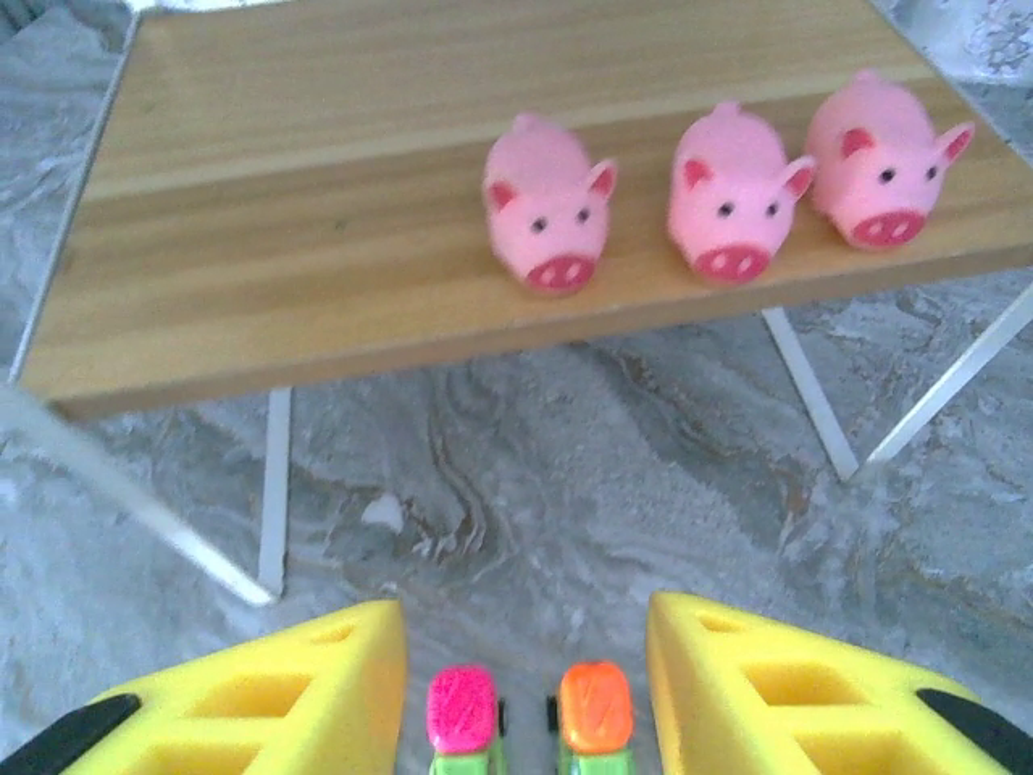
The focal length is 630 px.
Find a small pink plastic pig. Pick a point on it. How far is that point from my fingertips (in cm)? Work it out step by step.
Where the fingertips would meet: at (525, 626), depth ≈ 9.3 cm
Small pink plastic pig: at (883, 160), depth ≈ 15.5 cm
Ahead = object depth - fingertip depth = 15.5 - 9.3 = 6.2 cm
Right of the fingertips ≈ 9.0 cm
Down from the fingertips ≈ -9.2 cm
Total distance = √(ahead² + right² + down²) = √(6.2² + 9.0² + (-9.2)²) = 14.3 cm
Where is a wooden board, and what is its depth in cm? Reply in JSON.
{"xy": [278, 230], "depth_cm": 18.7}
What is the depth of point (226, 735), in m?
0.059
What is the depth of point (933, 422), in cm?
32.1
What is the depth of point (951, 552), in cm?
28.4
